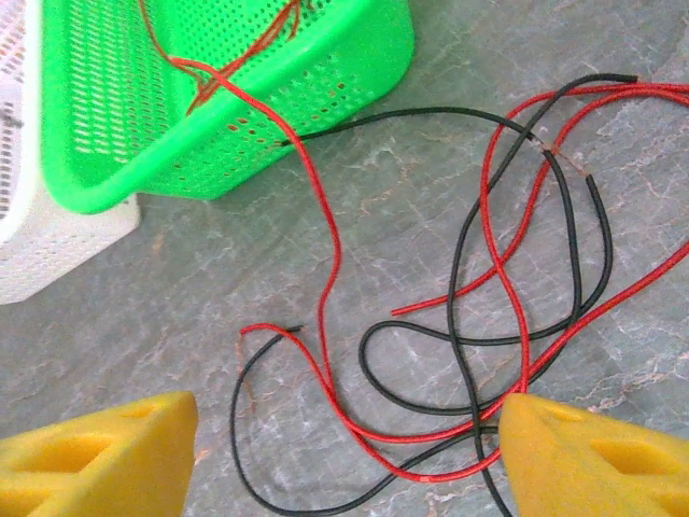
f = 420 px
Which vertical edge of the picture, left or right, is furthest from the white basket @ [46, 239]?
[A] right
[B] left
A
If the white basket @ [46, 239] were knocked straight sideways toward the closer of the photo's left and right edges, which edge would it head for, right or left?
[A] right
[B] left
B
